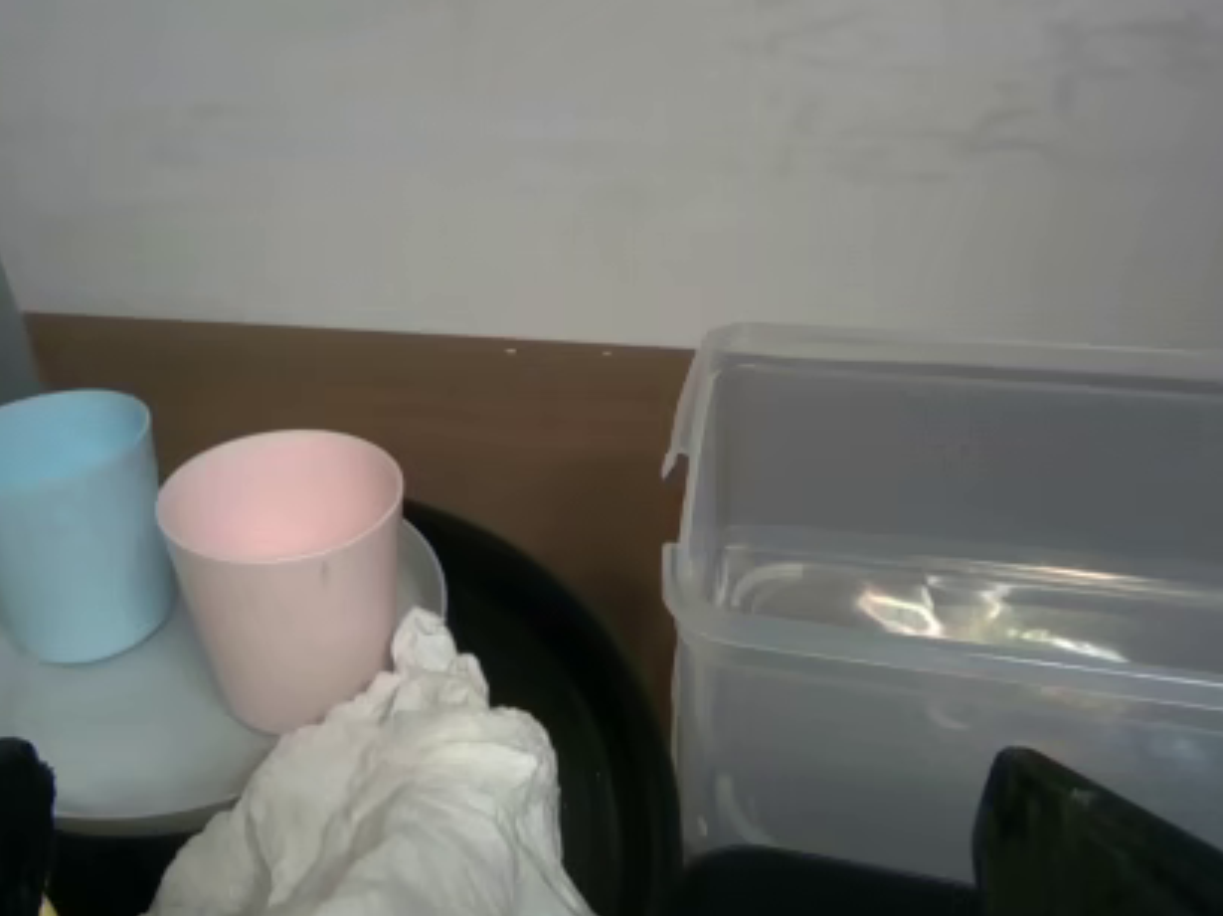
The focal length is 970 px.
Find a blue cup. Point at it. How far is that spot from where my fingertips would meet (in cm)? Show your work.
Where the fingertips would meet: at (505, 795), depth ≈ 9.5 cm
Blue cup: at (61, 562), depth ≈ 33.3 cm
Ahead = object depth - fingertip depth = 33.3 - 9.5 = 23.8 cm
Right of the fingertips ≈ -15.4 cm
Down from the fingertips ≈ 0.8 cm
Straight-line distance = √(ahead² + right² + down²) = √(23.8² + (-15.4)² + 0.8²) = 28.4 cm
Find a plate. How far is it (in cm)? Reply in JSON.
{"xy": [141, 741], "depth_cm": 33.2}
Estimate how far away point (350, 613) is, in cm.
29.1
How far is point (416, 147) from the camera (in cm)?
59.9
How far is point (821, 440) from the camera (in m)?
0.38
